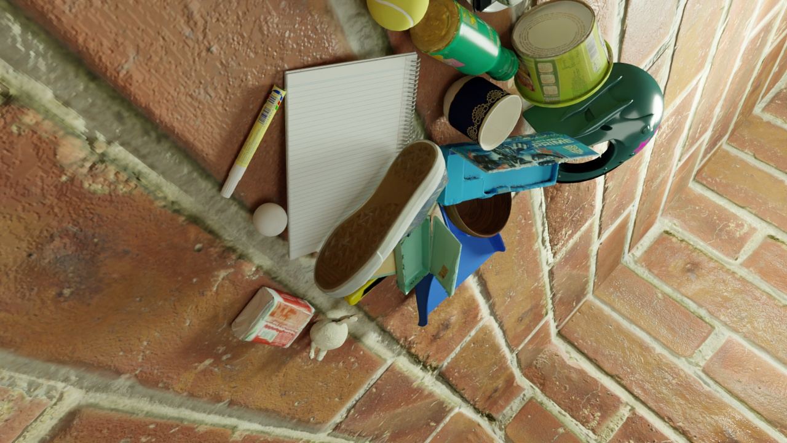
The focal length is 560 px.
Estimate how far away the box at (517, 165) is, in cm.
86.8
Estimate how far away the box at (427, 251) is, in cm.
91.5
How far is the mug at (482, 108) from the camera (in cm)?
82.0
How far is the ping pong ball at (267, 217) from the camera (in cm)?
67.2
